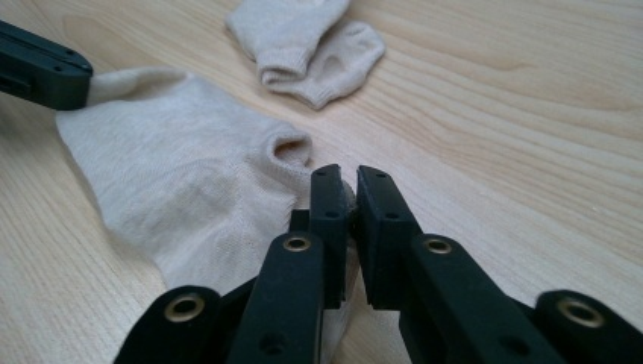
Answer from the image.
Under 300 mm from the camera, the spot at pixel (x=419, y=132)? yes
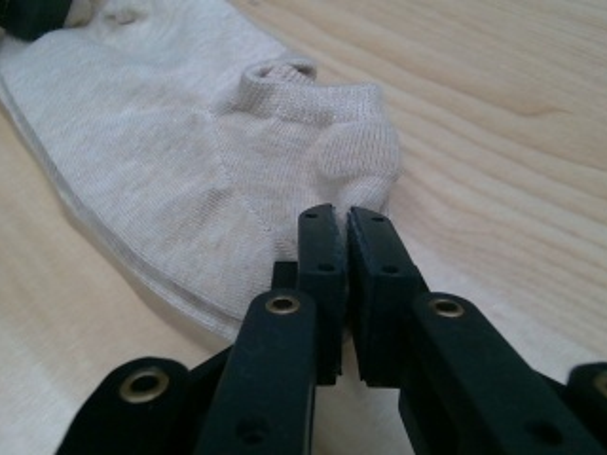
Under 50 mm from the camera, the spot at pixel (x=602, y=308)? no
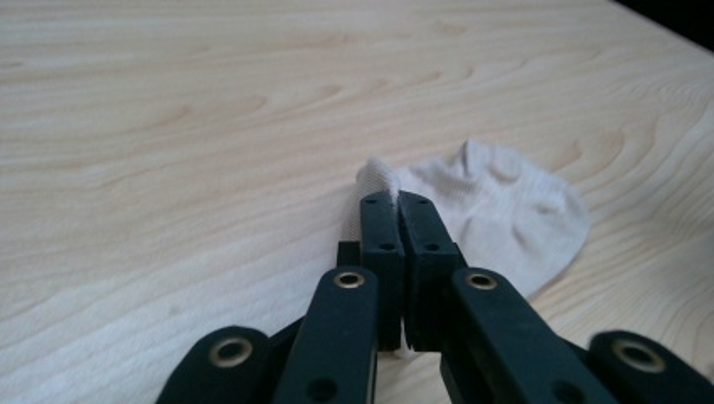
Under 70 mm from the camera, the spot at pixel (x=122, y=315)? no
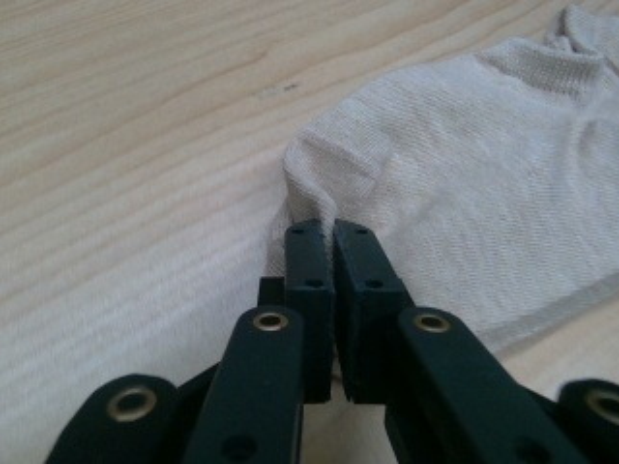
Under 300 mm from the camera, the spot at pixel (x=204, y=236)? yes
